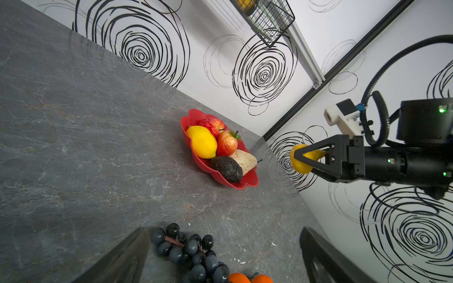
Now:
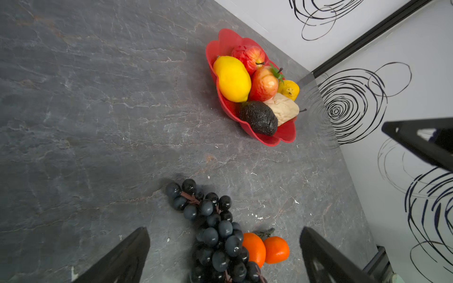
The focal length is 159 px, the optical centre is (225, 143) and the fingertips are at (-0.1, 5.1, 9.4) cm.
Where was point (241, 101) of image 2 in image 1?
[211, 158]
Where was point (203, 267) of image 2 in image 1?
out of view
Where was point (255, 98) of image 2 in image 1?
[222, 154]
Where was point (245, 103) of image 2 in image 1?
[214, 158]
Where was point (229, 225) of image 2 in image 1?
[214, 258]
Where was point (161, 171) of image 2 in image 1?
[144, 220]
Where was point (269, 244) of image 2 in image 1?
[255, 282]
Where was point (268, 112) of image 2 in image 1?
[233, 162]
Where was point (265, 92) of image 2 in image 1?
[228, 148]
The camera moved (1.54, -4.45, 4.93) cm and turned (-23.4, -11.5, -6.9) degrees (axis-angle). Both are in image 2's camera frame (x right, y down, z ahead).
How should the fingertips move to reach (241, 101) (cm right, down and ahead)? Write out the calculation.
In image 1: (211, 158)
Lens distortion: small, but non-square pixels can throw off triangulation
Depth by eye ≈ 31.3 cm
Right of the camera ≈ 3.2 cm
Down from the camera ≈ -7.7 cm
Offset = (right, down, depth) - fingertips = (3.2, -7.7, 31.3) - (-0.1, 5.1, 9.4) = (3.3, -12.8, 21.9) cm
If I closed now, would that point be between the fingertips? no
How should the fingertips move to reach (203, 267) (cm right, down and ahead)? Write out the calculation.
In image 1: out of view, so can't triangulate
Depth by eye ≈ 17.4 cm
Right of the camera ≈ -2.4 cm
Down from the camera ≈ 12.7 cm
Offset = (right, down, depth) - fingertips = (-2.4, 12.7, 17.4) - (-0.1, 5.1, 9.4) = (-2.3, 7.6, 8.0) cm
If I closed now, would that point be between the fingertips? no
